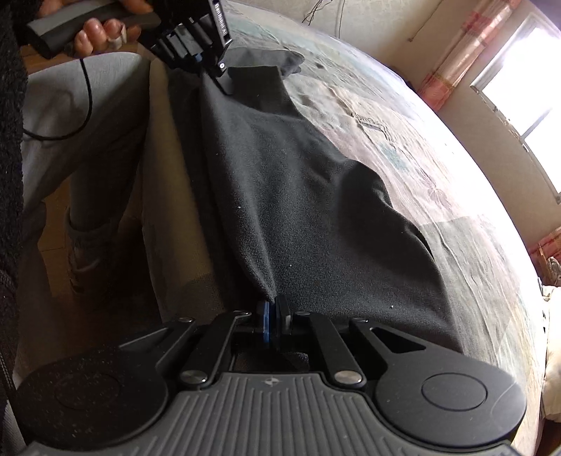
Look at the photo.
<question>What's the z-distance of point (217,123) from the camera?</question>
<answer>20.6 centimetres.</answer>
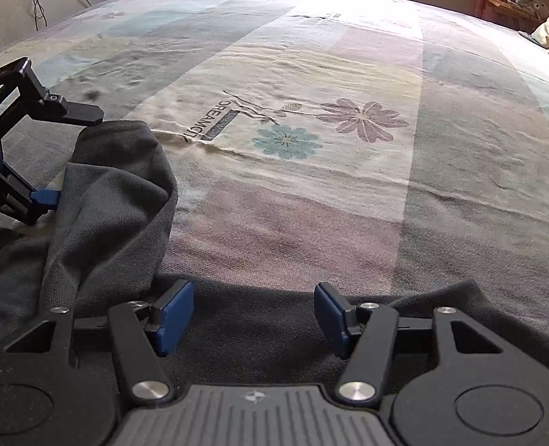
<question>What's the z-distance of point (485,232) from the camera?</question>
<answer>28.1 centimetres.</answer>
